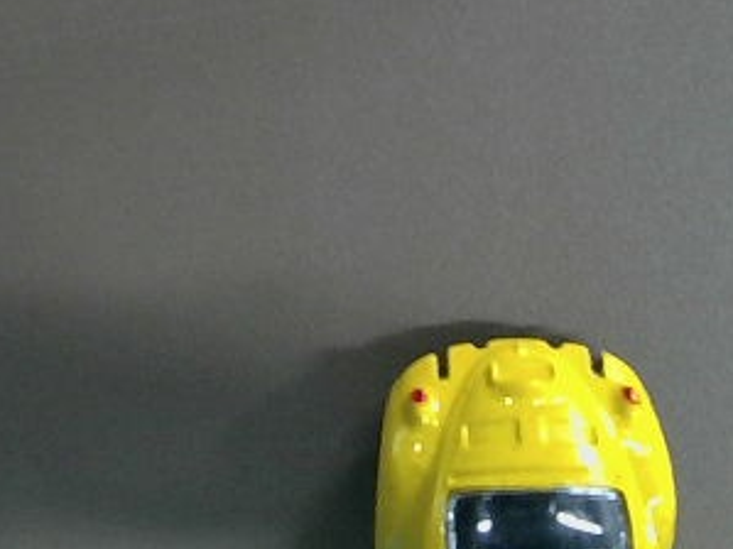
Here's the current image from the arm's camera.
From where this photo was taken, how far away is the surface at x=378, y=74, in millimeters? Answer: 187 mm.
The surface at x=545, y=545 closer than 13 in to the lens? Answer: Yes.
